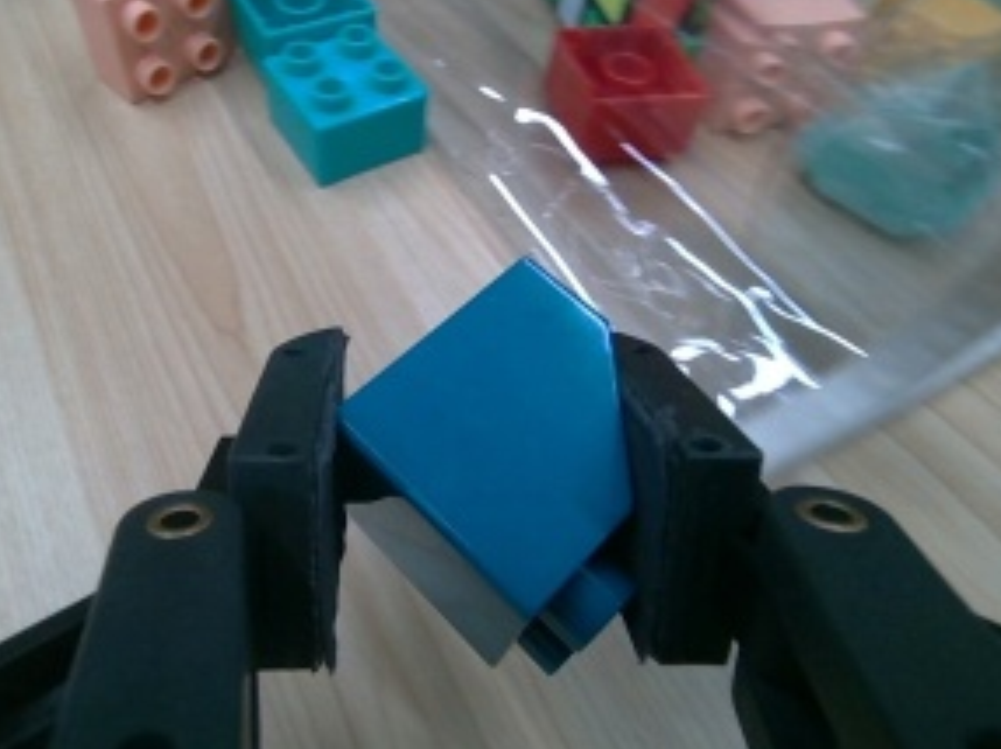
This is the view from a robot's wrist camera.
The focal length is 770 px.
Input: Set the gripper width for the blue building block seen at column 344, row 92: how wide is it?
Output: 3.7 centimetres
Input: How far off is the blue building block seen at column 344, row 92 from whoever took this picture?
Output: 18.2 centimetres
